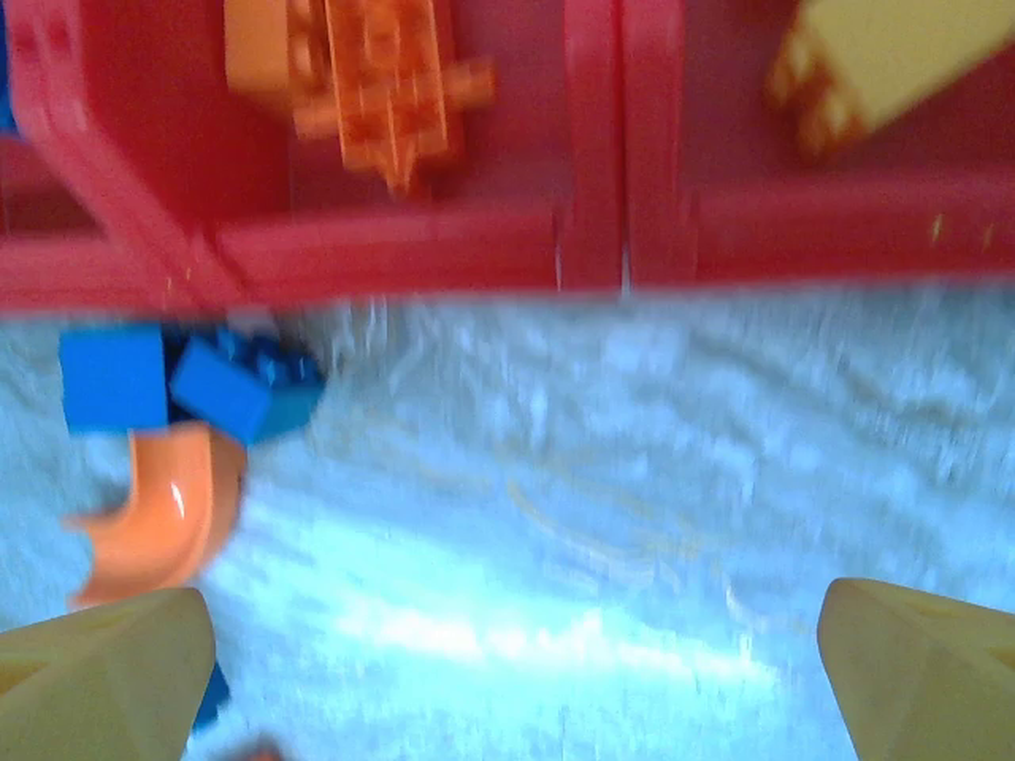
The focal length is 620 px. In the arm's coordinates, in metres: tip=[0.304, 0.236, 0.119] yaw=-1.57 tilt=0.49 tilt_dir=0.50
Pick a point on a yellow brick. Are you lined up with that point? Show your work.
Yellow brick: pixel (880, 62)
Where the gripper would land: (595, 488)
Gap right in the picture: about 0.069 m
Gap up in the picture: about 0.103 m
Picture right, in the arm's axes = (cos(yaw), sin(yaw)) = (cos(-1.57), sin(-1.57)) = (0.001, -1.000)
Picture up, in the arm's axes = (-sin(yaw), cos(yaw)) = (1.000, 0.001)
Move = gap right * picture right + gap up * picture up = 0.069 * (0.001, -1.000) + 0.103 * (1.000, 0.001) = (0.103, -0.069) m
Goal = tip + move = (0.304, 0.236) + (0.103, -0.069) = (0.407, 0.167) m
Distance to move = sqrt(0.103^2 + (-0.069)^2) = 0.124 m
Lined up (within 0.02 m)? 0.124 >= 0.02, so no
